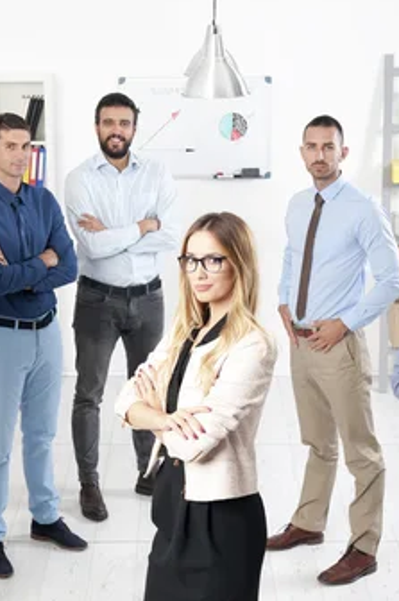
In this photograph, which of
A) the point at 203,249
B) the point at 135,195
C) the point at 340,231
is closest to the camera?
the point at 203,249

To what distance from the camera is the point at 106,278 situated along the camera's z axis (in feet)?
16.8

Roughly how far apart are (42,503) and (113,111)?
1.65 metres

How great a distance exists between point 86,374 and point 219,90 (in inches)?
51.6

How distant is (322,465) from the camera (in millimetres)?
4728

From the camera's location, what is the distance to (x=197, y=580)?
9.60 feet

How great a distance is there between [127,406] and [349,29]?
4.77 m

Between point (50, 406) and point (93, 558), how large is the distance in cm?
63

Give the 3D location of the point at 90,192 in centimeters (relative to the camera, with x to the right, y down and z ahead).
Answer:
(-47, -46, 517)

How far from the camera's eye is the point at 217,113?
7352 millimetres

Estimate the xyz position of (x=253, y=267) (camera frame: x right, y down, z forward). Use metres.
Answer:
(0.13, -0.08, 2.95)

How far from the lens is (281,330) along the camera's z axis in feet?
25.0

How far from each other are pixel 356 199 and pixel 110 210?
1.24 m

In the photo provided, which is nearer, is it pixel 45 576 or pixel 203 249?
pixel 203 249

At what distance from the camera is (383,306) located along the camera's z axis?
436cm

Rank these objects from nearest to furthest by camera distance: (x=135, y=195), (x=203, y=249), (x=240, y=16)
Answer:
(x=203, y=249) → (x=135, y=195) → (x=240, y=16)

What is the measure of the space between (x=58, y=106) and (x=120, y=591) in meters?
3.72

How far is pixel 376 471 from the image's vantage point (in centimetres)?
448

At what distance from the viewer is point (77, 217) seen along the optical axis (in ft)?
16.8

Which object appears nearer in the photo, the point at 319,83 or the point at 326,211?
the point at 326,211

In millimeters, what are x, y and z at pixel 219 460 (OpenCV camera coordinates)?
(48, 387, 2880)

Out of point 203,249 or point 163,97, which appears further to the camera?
point 163,97

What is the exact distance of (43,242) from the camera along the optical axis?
182 inches
